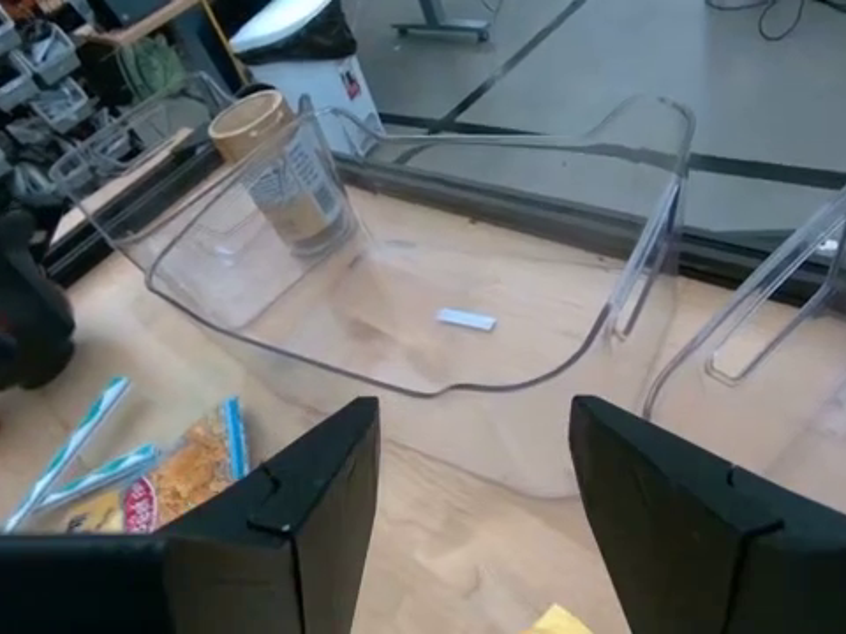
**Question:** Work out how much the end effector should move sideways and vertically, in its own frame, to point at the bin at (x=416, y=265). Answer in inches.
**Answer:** left 0.5 in; down 1.9 in

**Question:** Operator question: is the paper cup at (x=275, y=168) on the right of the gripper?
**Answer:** no

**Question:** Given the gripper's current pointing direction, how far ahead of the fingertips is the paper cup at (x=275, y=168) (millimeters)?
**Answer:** about 306 mm

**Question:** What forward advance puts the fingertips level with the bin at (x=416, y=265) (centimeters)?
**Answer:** about 29.6 cm

